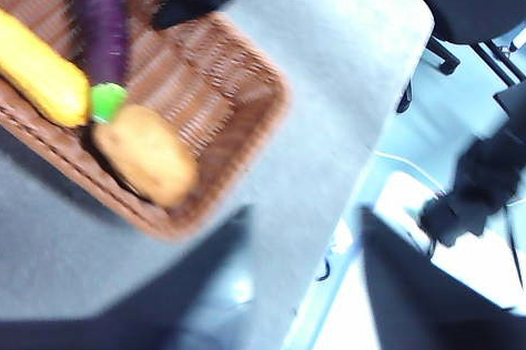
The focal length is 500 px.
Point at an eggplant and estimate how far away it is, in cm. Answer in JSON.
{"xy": [100, 19], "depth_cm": 47.7}
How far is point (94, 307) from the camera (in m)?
0.44
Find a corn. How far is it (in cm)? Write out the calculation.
Position in the image: (17, 58)
Edges: (3, 75), (37, 37)
Span in the image = sqrt((37 - 3)^2 + (75 - 37)^2) = 51 px
Actual span: about 4.3 cm
Distance = focal length * actual span / span in the image = 500 * 4.3 / 51 = 42.2 cm
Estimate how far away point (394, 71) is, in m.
0.78
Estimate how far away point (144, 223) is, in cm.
43.4
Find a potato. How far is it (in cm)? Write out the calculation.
Position in the image: (144, 154)
Edges: (115, 112), (183, 199)
Span in the image = sqrt((183 - 115)^2 + (199 - 112)^2) = 110 px
Actual span: about 10.1 cm
Distance = focal length * actual span / span in the image = 500 * 10.1 / 110 = 45.9 cm
